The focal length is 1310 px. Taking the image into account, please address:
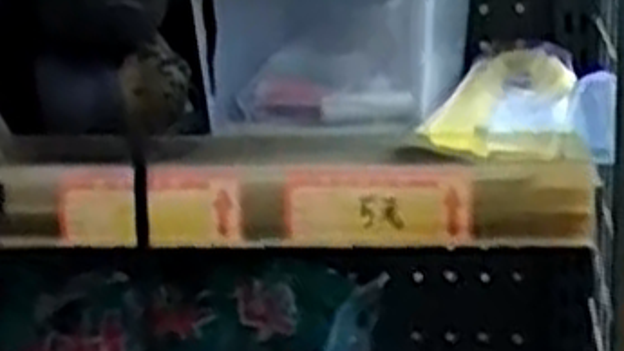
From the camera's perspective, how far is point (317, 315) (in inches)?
38.08

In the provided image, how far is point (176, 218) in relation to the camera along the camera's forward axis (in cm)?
68.6

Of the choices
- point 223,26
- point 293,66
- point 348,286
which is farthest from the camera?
point 348,286

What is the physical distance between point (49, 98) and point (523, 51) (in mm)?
330

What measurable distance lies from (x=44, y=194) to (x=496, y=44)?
356 mm

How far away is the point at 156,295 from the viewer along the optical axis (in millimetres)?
872

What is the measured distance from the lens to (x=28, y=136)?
70.9 centimetres

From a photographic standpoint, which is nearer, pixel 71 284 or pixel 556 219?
pixel 556 219

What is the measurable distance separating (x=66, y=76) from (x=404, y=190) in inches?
7.82

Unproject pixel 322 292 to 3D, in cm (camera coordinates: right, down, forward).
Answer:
(0.8, 8.5, 95.4)

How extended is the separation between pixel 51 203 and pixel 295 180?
0.443ft

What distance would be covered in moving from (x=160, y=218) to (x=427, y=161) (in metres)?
0.142

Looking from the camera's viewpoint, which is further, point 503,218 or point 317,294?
point 317,294

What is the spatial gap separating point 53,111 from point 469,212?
0.231 m

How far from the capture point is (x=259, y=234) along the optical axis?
2.205 feet

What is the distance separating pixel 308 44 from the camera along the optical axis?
89.2 cm

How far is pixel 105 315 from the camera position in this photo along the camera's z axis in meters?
0.886

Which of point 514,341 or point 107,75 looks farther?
point 514,341

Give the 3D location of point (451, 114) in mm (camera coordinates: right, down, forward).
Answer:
(80, -35, 746)

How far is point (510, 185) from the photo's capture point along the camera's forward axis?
673 millimetres

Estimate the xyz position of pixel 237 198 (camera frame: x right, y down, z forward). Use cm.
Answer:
(-3.8, 1.2, 67.8)

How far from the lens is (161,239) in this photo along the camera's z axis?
0.685 metres

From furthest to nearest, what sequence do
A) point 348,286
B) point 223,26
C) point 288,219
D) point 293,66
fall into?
1. point 348,286
2. point 293,66
3. point 223,26
4. point 288,219
